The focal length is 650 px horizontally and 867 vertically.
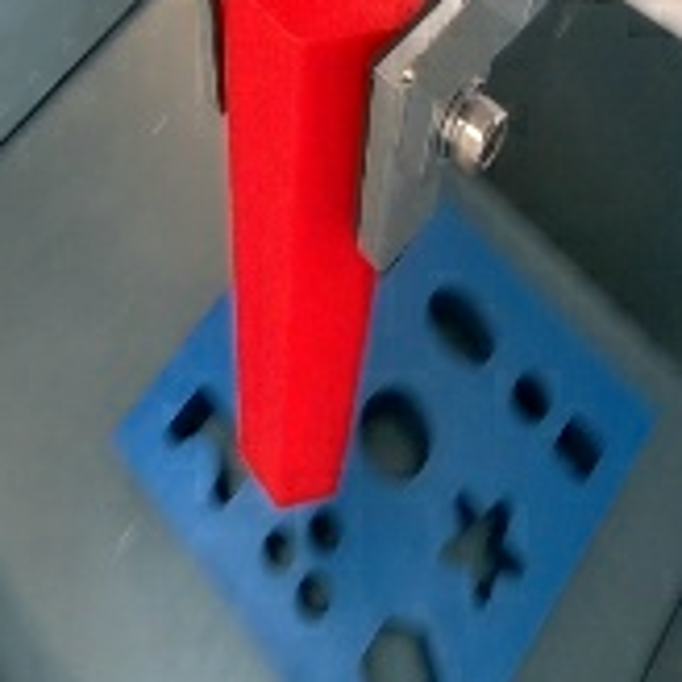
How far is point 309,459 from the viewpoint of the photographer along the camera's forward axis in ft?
0.684

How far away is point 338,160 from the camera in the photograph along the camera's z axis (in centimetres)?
12.9

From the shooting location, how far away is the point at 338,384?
188 millimetres

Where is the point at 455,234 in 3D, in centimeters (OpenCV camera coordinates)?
(7.2, -5.1, 42.0)

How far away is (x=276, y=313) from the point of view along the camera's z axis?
0.525 ft

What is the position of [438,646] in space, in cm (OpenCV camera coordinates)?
(5.1, 12.1, 36.0)

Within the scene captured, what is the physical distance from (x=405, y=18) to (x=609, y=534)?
1.223 feet

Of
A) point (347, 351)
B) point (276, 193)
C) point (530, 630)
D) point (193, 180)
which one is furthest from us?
point (193, 180)

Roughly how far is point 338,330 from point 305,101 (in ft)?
0.204

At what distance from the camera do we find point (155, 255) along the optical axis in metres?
0.464

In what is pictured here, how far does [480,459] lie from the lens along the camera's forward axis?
38.6cm

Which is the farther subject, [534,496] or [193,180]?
[193,180]

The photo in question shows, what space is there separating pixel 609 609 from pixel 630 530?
40 mm

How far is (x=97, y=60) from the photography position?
50.5 centimetres

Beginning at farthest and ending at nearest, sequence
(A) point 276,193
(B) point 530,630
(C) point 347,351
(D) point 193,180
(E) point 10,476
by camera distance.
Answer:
(D) point 193,180 > (E) point 10,476 > (B) point 530,630 > (C) point 347,351 > (A) point 276,193

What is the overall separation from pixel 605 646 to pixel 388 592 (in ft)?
0.465

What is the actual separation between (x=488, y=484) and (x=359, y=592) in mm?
86

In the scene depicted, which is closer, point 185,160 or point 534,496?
point 534,496

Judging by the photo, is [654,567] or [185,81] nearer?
[654,567]

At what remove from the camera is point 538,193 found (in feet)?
1.515

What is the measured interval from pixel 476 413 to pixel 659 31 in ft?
0.610

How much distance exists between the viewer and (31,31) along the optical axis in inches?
18.77

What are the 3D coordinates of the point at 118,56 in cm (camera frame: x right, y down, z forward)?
(-18.2, -17.5, 50.7)
